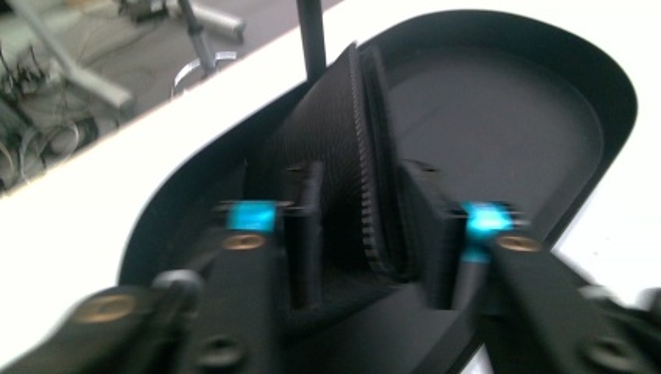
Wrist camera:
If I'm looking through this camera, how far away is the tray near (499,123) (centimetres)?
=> 21.5
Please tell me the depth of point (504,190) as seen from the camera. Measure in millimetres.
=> 185
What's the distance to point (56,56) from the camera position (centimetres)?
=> 126.8
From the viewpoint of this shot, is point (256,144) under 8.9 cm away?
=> no
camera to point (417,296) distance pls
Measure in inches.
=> 6.1
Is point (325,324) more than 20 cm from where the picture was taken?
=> no
